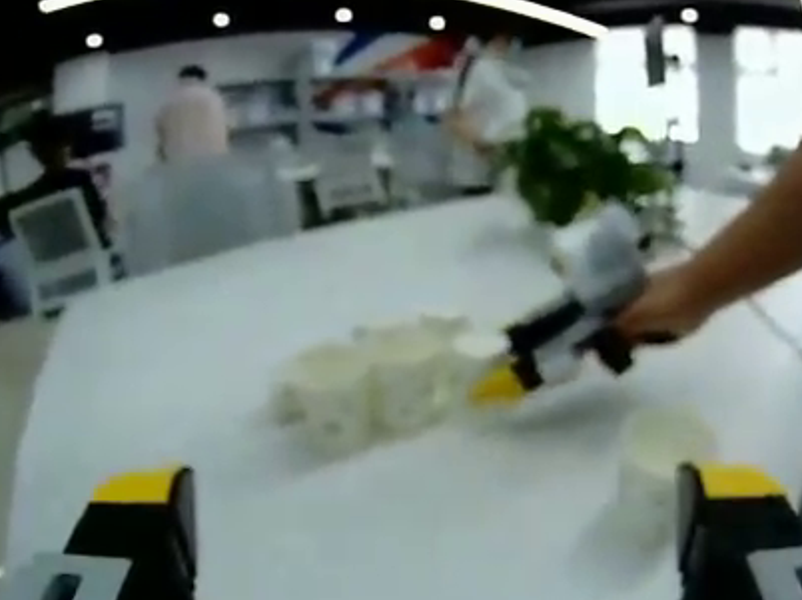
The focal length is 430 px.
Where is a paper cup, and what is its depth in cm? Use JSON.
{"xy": [326, 381], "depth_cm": 33.7}
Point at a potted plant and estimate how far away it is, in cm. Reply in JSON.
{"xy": [569, 166], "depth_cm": 72.8}
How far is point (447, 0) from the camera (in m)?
5.441
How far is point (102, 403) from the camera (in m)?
0.419
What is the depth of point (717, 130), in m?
4.192
